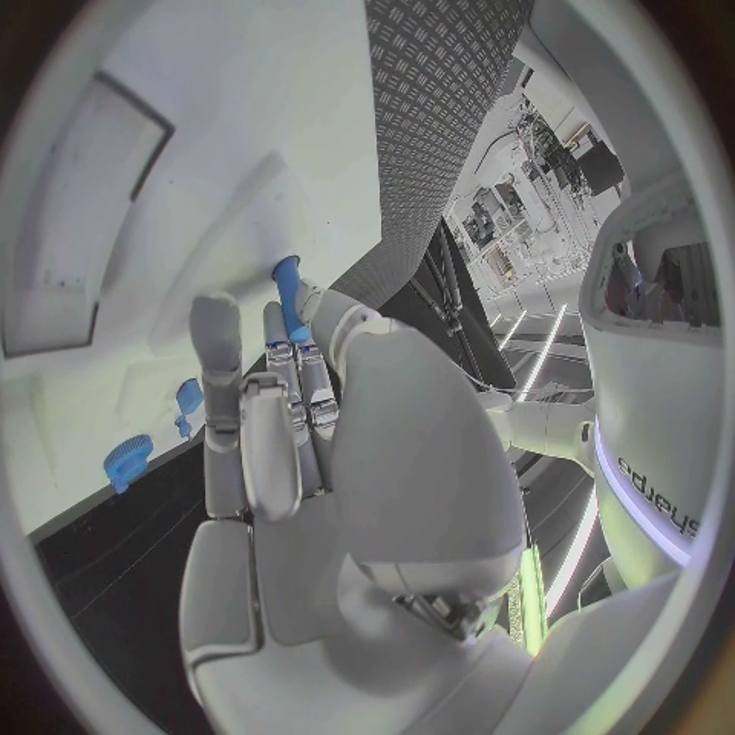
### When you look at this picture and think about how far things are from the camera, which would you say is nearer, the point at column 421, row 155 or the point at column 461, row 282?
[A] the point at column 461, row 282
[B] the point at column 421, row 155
[B]

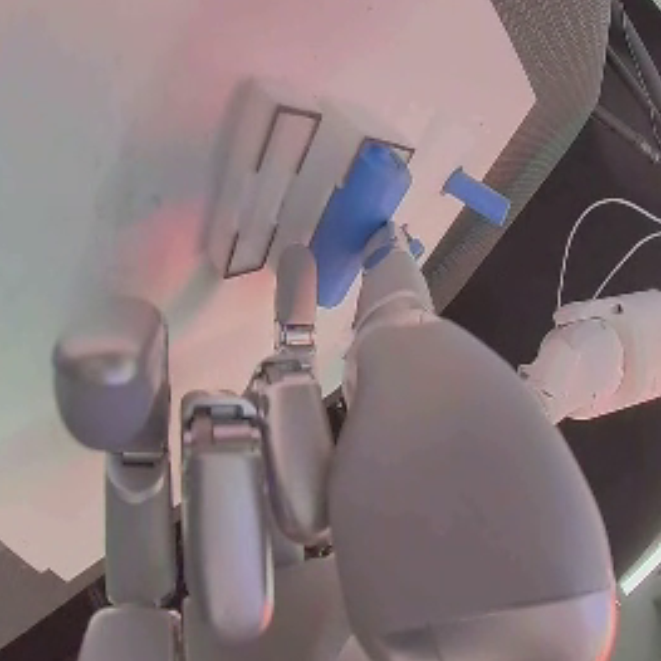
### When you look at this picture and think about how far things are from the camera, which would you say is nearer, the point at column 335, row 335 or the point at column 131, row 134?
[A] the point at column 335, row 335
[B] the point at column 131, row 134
[B]

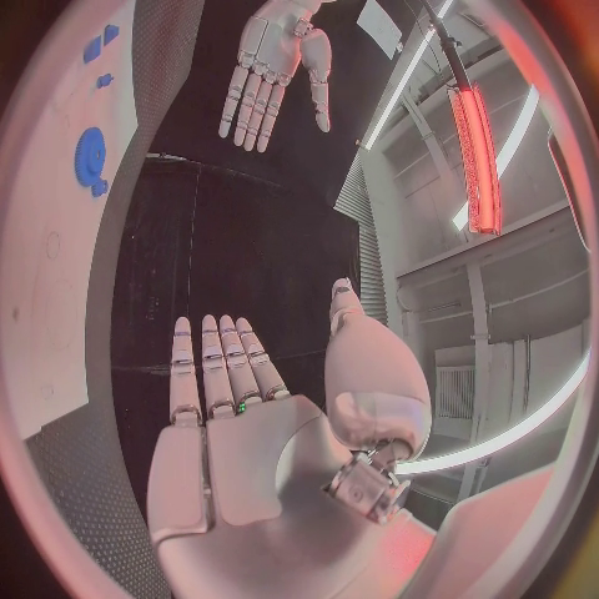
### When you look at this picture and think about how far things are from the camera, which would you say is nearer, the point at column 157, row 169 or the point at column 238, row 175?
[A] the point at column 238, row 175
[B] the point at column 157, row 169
[B]

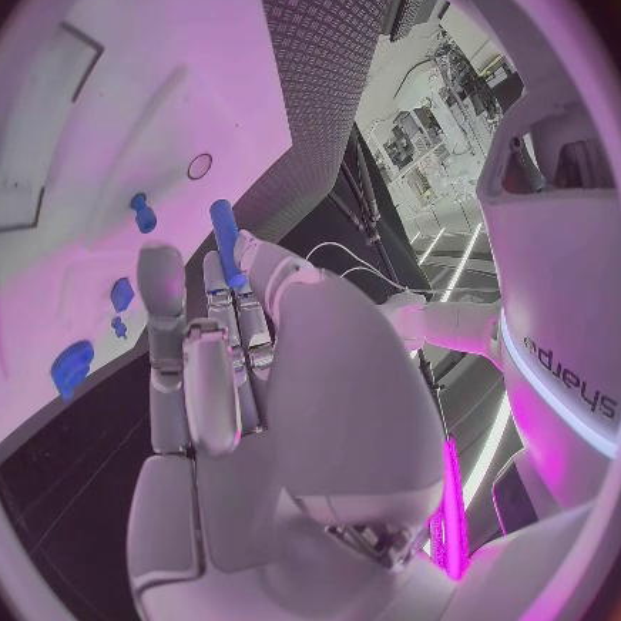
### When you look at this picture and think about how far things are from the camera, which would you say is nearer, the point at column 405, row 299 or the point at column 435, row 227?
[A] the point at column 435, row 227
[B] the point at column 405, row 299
[B]

